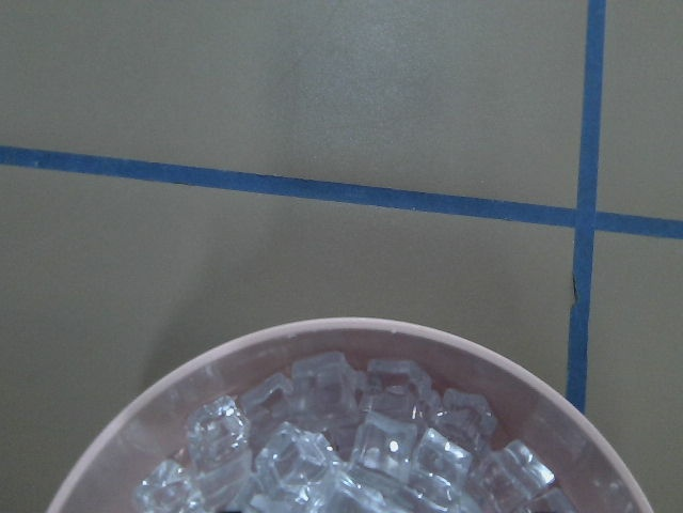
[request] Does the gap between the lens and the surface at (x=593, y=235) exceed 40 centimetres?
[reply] No
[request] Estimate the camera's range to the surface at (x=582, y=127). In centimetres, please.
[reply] It's roughly 26.4 centimetres from the lens.
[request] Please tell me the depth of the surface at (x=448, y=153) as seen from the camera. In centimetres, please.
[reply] Its depth is about 26.2 centimetres.
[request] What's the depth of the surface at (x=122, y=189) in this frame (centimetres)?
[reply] Around 25.9 centimetres.
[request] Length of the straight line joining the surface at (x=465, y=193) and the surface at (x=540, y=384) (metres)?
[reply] Somewhere around 0.128 metres.
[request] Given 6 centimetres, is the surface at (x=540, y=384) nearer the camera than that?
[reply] No
